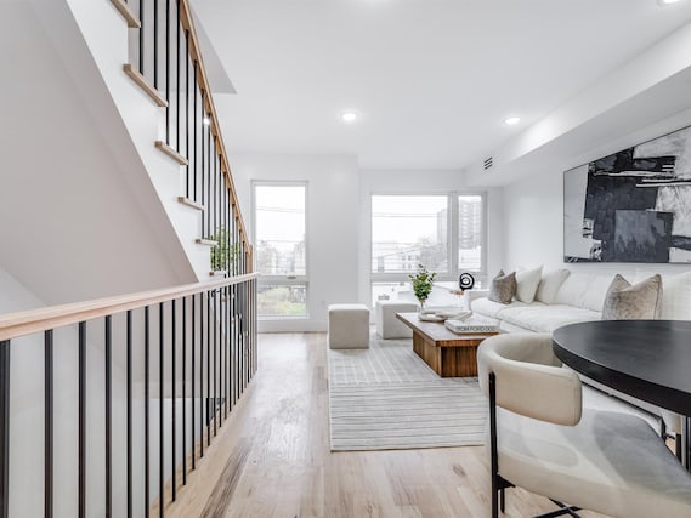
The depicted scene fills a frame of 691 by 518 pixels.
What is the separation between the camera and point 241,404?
8.68 feet

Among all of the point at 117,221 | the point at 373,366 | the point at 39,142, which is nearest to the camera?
the point at 39,142

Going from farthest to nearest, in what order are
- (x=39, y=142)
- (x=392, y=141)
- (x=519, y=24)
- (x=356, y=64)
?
(x=392, y=141)
(x=356, y=64)
(x=519, y=24)
(x=39, y=142)

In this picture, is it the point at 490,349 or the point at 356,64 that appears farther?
the point at 356,64

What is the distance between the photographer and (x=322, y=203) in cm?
532

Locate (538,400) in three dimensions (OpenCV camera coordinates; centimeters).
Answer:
(46, 34, 92)

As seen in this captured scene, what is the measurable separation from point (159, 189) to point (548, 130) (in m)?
3.72

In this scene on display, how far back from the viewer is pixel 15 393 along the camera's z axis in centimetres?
212

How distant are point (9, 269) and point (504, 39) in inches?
130

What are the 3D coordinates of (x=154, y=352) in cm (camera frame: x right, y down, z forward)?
(-127, 62, 257)

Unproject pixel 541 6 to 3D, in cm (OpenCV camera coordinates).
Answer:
(111, -144, 219)

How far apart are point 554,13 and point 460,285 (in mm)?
4299

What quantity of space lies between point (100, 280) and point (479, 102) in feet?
10.9

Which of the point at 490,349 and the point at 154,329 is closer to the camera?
the point at 490,349

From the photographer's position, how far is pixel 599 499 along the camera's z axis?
2.95ft

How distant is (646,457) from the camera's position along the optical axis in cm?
100

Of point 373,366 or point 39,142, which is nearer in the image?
point 39,142

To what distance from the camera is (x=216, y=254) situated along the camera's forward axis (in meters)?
2.70

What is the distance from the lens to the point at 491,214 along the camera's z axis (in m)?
6.30

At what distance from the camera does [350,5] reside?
2200 millimetres

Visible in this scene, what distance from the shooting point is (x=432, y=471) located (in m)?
1.81

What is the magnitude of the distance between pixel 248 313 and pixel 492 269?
4.51m

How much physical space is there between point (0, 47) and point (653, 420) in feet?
11.4
